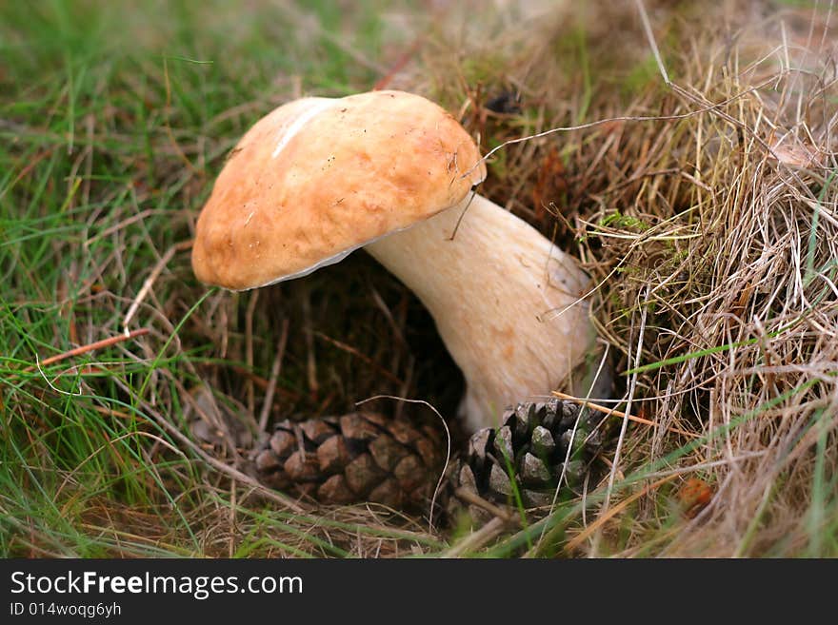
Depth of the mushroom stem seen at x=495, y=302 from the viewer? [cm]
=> About 27.1 centimetres.
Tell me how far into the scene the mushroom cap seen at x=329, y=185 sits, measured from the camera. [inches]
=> About 8.8 inches.
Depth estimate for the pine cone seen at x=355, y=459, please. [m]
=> About 0.284 metres.
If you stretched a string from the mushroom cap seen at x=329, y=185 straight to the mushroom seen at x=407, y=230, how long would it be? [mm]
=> About 37 millimetres.
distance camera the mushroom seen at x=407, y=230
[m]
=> About 0.253 metres.
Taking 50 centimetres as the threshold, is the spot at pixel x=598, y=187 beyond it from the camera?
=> No.
